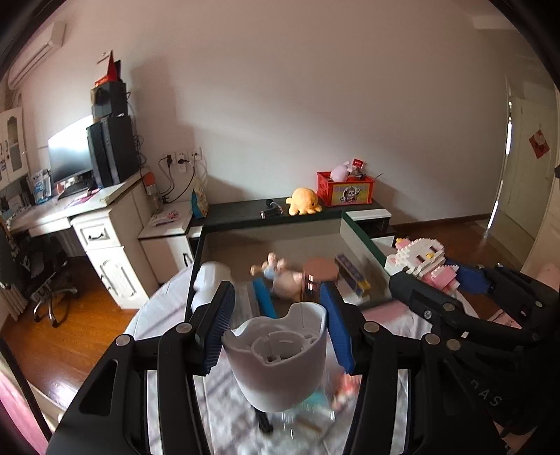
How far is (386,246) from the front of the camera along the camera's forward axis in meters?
0.389

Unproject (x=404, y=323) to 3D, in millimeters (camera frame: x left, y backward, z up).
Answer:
(-176, -238, -128)

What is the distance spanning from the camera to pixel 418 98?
3.710 ft

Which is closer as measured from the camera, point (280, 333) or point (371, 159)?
point (280, 333)

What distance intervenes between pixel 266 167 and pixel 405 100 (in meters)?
1.147

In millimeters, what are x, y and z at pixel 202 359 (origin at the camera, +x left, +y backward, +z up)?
(26, -64, -46)

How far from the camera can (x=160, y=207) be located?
1211mm

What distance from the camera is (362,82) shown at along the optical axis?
3.520ft

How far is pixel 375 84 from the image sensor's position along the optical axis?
1.082 metres

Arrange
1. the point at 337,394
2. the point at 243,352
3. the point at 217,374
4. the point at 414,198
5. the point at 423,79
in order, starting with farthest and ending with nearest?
the point at 414,198 > the point at 423,79 > the point at 217,374 > the point at 337,394 > the point at 243,352

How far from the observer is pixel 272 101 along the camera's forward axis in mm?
1094

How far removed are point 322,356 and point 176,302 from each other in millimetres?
269

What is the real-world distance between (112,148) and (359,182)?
1378 millimetres

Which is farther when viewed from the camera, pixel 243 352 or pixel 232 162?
pixel 232 162

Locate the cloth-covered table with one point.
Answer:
[224, 420]

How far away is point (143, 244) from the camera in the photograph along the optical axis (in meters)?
1.014

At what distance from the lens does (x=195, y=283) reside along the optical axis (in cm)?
22.7

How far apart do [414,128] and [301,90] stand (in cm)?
91.7
